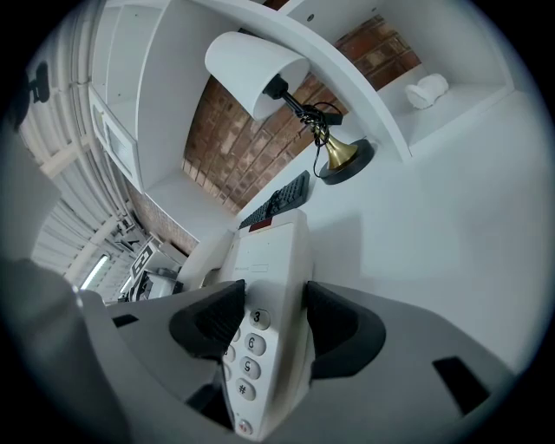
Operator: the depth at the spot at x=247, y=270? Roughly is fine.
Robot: 11 cm.
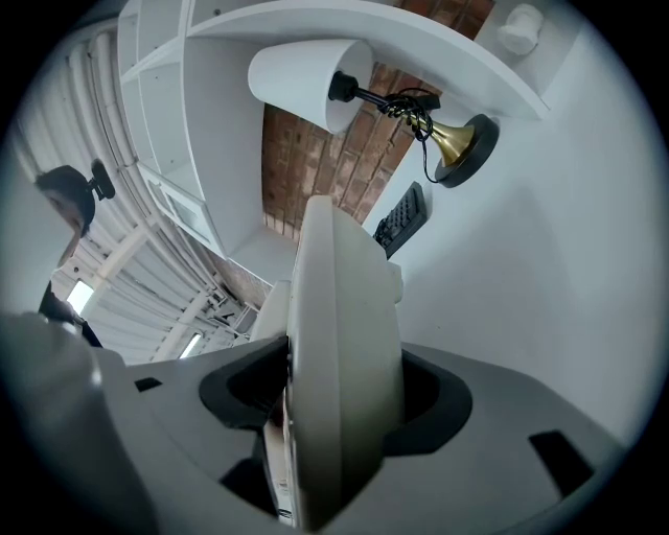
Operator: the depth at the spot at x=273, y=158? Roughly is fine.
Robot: 53 cm.
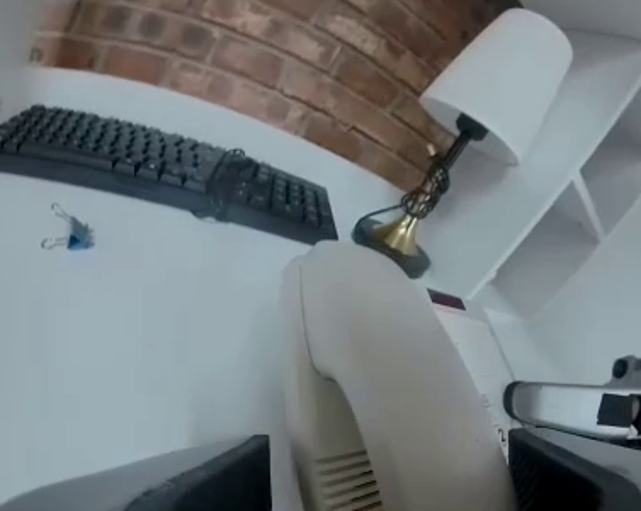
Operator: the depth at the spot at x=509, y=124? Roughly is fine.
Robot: 24 cm.
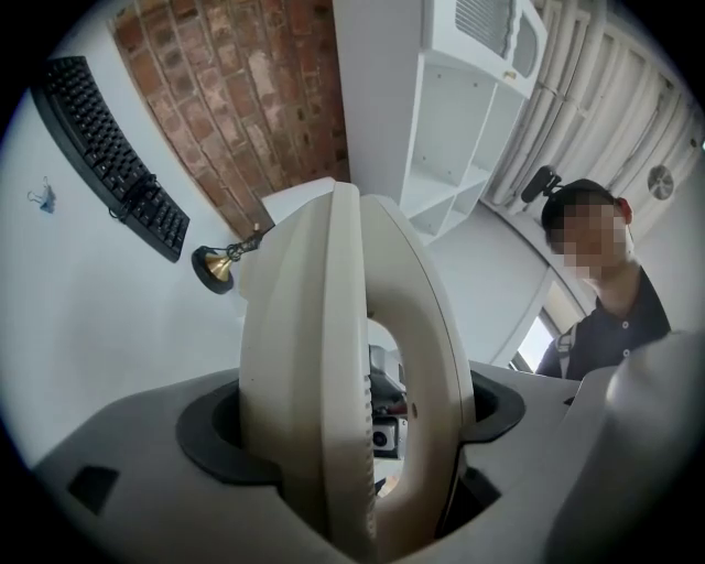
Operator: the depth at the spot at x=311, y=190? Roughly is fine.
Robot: 34 cm.
